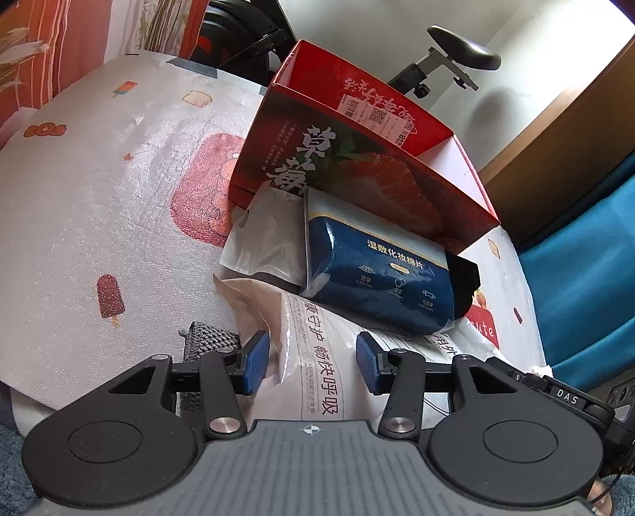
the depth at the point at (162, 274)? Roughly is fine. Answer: 23cm.
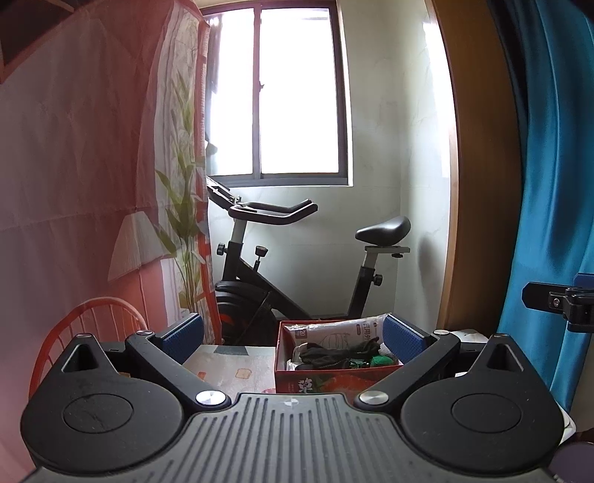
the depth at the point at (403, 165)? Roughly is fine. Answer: 132cm.
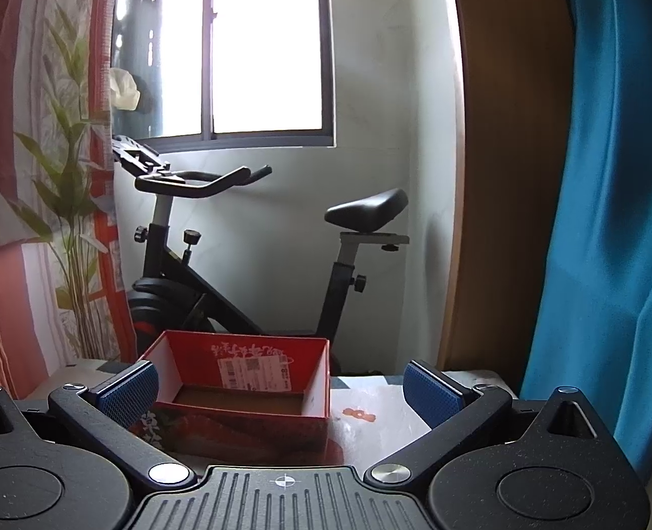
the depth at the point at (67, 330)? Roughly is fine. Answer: 74cm.
